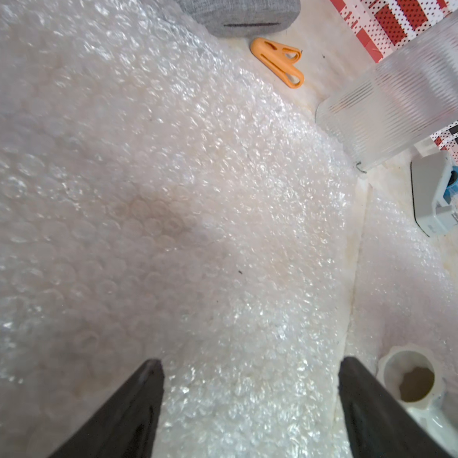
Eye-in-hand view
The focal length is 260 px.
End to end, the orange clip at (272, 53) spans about 5.2 centimeters.
